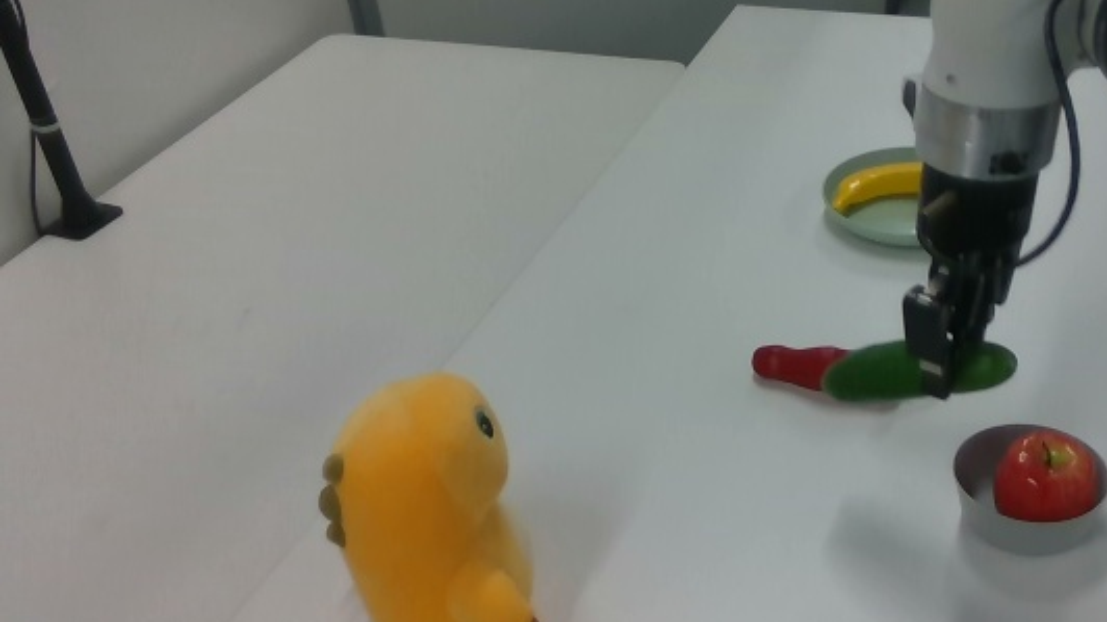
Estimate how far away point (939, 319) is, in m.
0.827
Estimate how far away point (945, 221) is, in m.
0.820
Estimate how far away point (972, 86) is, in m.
0.758
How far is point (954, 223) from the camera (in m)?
0.816
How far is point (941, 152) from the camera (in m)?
0.792
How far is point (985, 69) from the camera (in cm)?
75.1
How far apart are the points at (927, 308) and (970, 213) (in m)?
0.067
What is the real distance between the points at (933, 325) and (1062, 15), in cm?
20.9
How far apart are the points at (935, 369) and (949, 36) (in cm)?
24.0
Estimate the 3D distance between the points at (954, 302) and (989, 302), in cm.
5.1
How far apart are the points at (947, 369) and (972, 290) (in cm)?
6.5
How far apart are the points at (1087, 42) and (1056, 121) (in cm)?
5.2
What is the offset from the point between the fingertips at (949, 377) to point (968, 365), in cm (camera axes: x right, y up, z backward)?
1.6, 0.9, -1.1
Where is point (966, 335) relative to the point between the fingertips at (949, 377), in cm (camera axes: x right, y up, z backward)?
1.2, 3.0, 0.0
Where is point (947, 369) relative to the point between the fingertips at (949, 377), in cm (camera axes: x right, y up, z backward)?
-1.0, 0.7, 3.8
